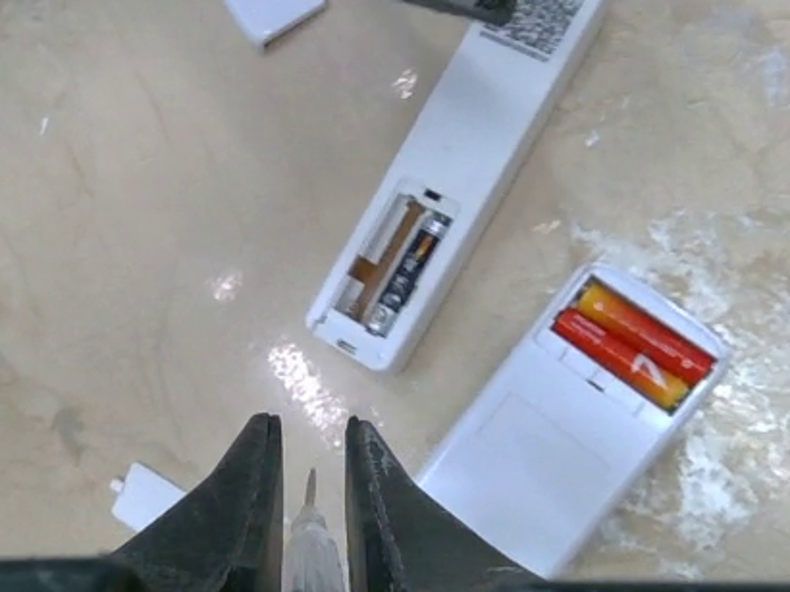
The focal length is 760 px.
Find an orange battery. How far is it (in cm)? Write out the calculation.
Pixel: (604, 346)
Opposite edges: (559, 316), (680, 399)
Size in pixels = √((680 − 559)² + (399 − 316)²) = 147 px
True size ≈ 4.3 cm
Depth = focal length × true size / size in pixels = 760 × 4.3 / 147 = 22.2 cm
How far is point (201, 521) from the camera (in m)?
0.09
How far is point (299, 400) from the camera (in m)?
0.28
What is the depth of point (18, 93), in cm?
33.9
